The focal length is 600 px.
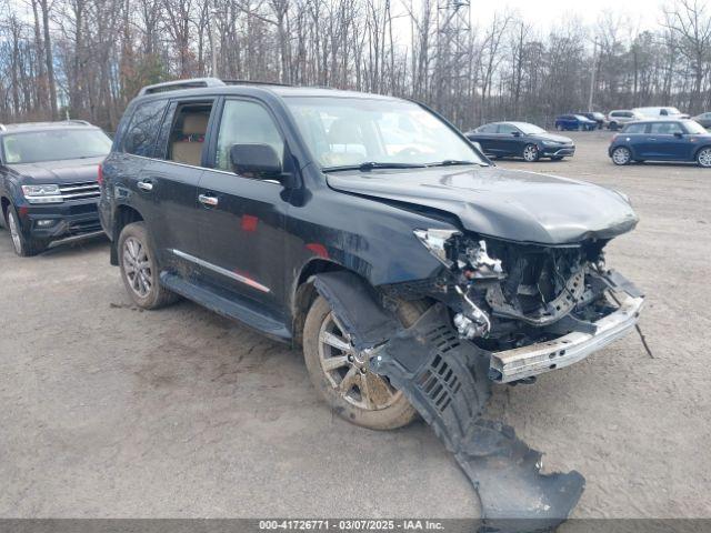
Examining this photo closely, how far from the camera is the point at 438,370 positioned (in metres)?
3.15

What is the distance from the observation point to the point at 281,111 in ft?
13.3

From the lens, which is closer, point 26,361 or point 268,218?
point 268,218

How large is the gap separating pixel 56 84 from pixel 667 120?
3479 centimetres

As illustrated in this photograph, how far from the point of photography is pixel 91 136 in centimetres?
999

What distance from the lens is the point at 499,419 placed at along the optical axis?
364cm

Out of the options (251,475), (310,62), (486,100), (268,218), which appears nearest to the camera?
(251,475)

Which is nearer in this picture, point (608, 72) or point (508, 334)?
point (508, 334)

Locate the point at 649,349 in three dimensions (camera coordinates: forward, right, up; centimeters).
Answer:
(457, 225, -63)

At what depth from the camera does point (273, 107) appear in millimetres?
4109

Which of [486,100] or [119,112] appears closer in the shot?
[119,112]

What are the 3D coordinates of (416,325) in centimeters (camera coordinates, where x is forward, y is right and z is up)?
(323, 33, -32)

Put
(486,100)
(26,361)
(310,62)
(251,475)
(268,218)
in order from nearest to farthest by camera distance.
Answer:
1. (251,475)
2. (268,218)
3. (26,361)
4. (310,62)
5. (486,100)

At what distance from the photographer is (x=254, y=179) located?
13.5 feet

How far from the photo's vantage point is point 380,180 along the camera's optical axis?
377 cm

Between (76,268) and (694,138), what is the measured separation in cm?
1942

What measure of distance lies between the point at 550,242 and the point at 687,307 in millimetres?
3380

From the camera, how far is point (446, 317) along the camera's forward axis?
3330 mm

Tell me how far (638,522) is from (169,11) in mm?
35410

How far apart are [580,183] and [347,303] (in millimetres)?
1843

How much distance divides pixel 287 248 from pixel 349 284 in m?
0.60

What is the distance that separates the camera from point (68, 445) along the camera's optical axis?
11.4ft

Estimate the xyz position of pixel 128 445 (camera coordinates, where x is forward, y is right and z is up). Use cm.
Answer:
(346, -132, -104)
